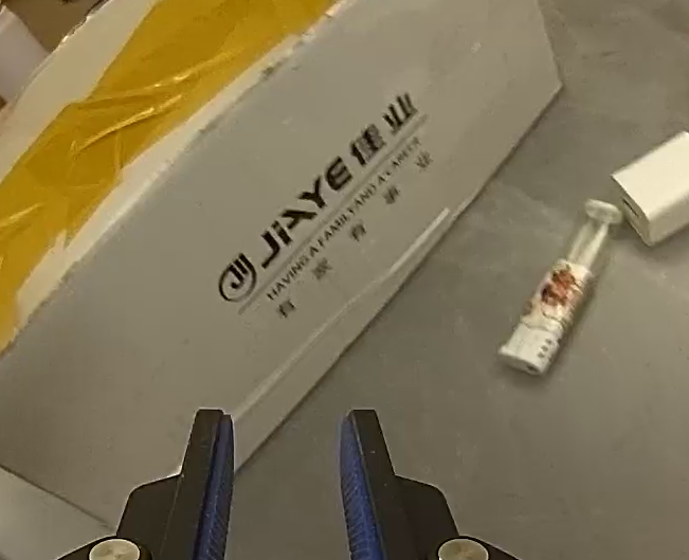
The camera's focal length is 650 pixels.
Of pixel 452,430 and pixel 147,546, which sits deeper in the scene? Tell me briefly. -> Depth comparison of pixel 452,430 and pixel 147,546: the farther is pixel 452,430.
What's the z-distance of pixel 673,284 from the camera? Tell me briefly. -> From where the picture was taken, pixel 673,284 is about 23.6 centimetres away.
Tell me how far it is between pixel 566,43 and pixel 452,430. Tell me briefly. -> Between pixel 566,43 and pixel 452,430, the distance is 23.6 centimetres.
the camera and pixel 341,206 more than 20 centimetres apart? (Y/N) -> Y
Say whether pixel 418,197 is located less than 40 centimetres from the camera that shot this. (Y/N) -> Y
In three-dimensional space, how far apart are pixel 673,284 and pixel 418,197? Tell me briefly. -> Pixel 673,284 and pixel 418,197 are 11.4 centimetres apart.
How far is pixel 341,206 to pixel 348,216? Tell me briefly. -> From pixel 341,206 to pixel 348,216 it is 0.7 centimetres.
Looking at this photo, is pixel 348,216 farther from the camera than pixel 566,43? (Y/N) -> N
